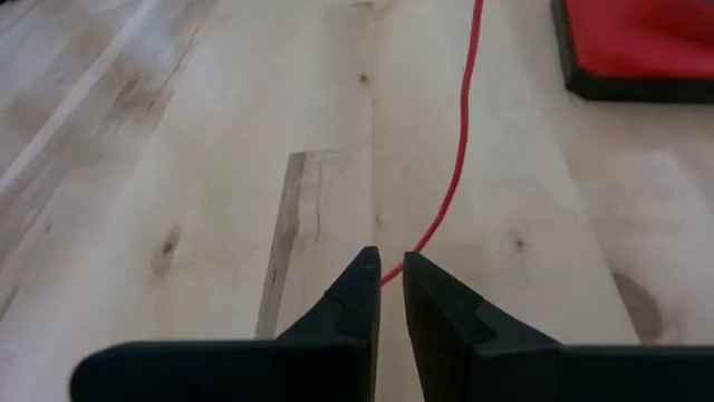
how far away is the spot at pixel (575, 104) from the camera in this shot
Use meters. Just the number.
0.182
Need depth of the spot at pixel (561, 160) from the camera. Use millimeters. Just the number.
163
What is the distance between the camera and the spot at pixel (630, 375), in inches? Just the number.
1.4
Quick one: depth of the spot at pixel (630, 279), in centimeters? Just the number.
12.8
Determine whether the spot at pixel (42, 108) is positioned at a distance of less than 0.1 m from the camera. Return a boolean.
false
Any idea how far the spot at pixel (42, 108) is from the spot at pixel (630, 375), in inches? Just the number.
13.5
